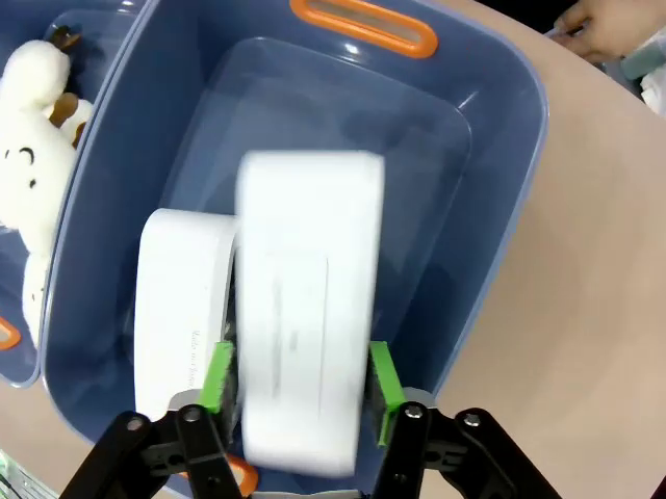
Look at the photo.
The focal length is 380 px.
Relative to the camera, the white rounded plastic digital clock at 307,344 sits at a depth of 0.16 metres.
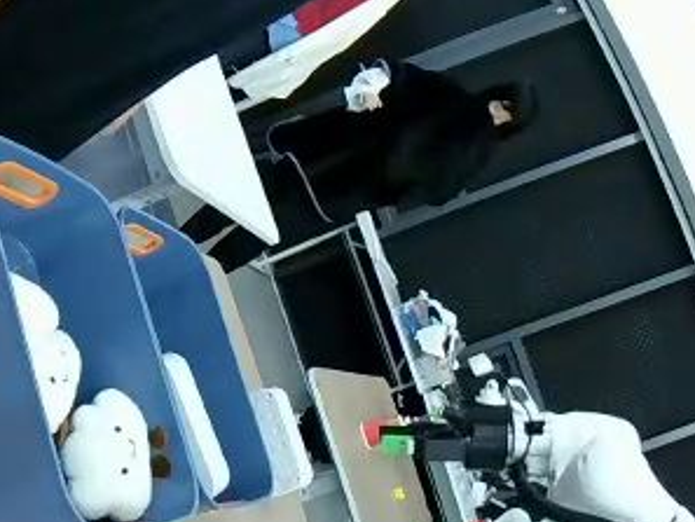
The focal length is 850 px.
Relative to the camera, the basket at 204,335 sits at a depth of 0.86 metres.
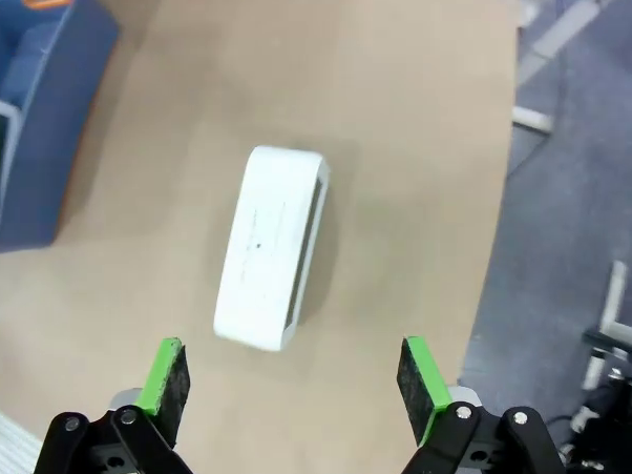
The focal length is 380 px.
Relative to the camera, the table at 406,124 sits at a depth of 0.31 metres.
